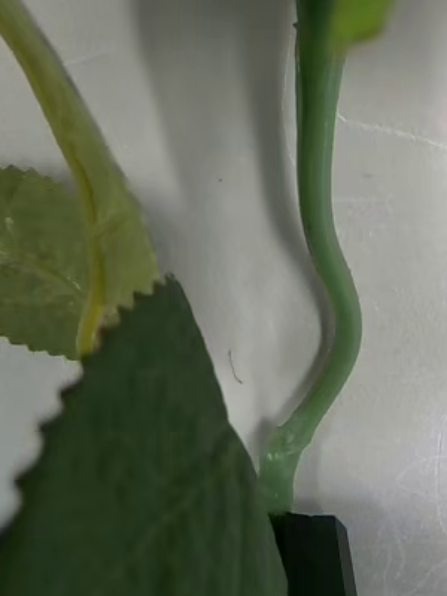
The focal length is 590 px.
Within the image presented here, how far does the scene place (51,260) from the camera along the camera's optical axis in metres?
0.091

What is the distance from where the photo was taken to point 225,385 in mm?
102

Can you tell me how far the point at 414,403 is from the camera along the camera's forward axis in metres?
0.099

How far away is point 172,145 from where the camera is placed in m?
0.090

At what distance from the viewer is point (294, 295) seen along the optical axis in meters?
0.096

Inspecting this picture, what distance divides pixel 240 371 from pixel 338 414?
0.018m

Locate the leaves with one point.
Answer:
[125, 540]

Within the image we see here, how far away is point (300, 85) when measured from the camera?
83 mm

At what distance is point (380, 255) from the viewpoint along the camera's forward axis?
0.092 m

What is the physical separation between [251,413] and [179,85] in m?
0.056

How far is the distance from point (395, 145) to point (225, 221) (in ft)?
0.095

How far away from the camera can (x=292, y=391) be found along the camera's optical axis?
0.332 ft

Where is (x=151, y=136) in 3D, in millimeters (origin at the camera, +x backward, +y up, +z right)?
(-90, 25, -11)

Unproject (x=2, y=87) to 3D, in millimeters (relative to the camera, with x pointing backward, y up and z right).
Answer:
(-90, 33, -34)

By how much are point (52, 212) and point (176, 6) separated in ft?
0.117
